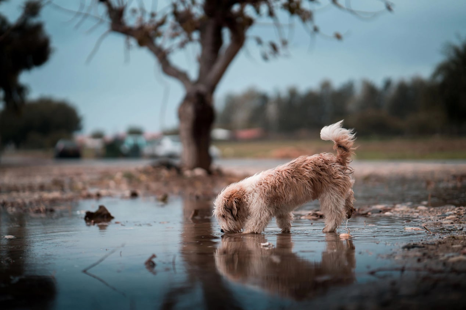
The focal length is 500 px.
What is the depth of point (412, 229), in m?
6.141
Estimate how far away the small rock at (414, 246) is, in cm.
493.0
